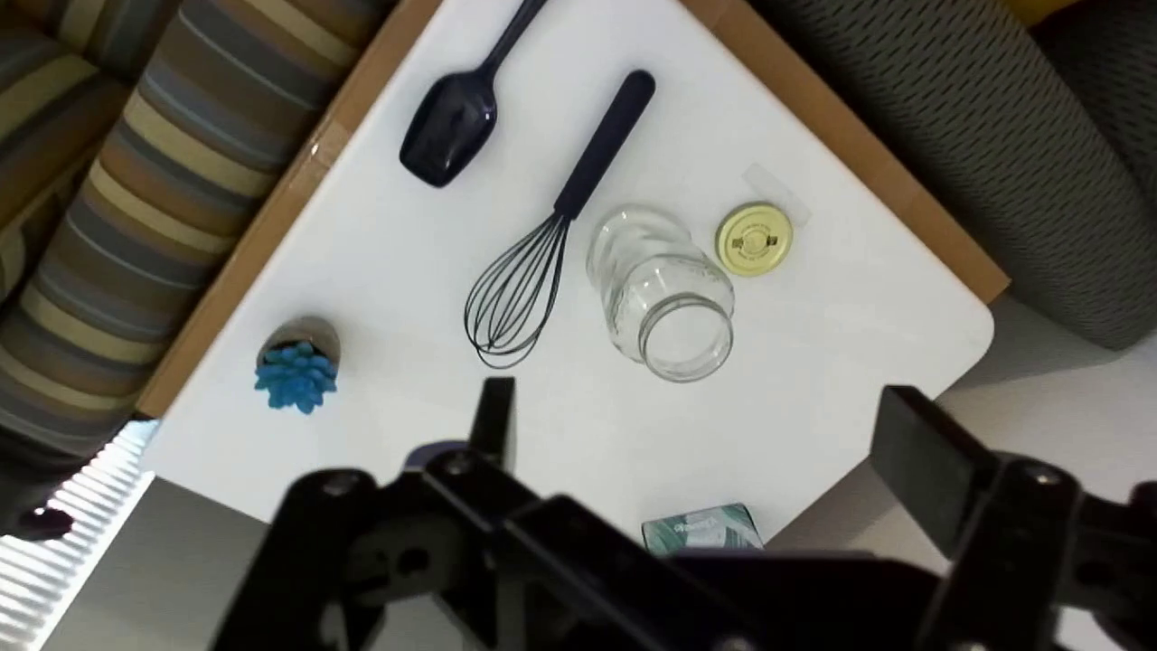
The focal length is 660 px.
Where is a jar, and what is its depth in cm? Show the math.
Pixel: (664, 287)
Edge pixels: (610, 337), (705, 256)
Size in the image = sqrt((705 - 610)^2 + (337 - 256)^2) = 125 px
True size: about 8.4 cm
Depth = focal length * true size / size in the image = 660 * 8.4 / 125 = 44.4 cm
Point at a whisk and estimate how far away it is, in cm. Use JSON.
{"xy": [503, 315], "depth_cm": 58.7}
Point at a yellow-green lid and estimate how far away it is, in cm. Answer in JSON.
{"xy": [753, 238], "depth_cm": 57.1}
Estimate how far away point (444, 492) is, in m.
0.107
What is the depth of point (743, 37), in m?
0.536
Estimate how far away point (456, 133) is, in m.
0.484
